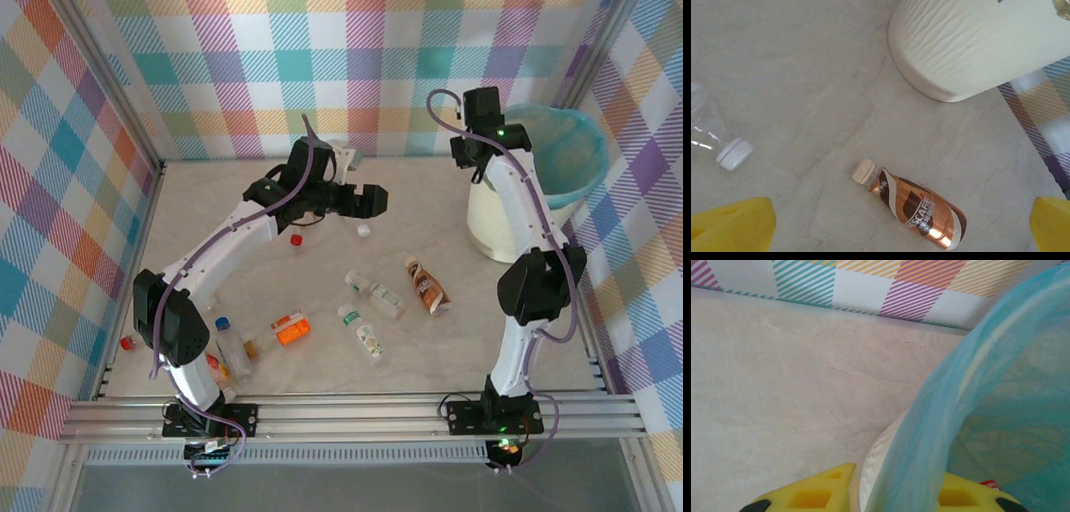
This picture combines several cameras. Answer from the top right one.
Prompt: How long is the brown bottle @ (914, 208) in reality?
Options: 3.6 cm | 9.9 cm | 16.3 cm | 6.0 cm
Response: 16.3 cm

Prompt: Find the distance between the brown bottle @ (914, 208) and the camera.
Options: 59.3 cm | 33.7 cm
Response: 33.7 cm

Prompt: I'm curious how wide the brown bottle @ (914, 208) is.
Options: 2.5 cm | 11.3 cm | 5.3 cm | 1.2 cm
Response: 5.3 cm

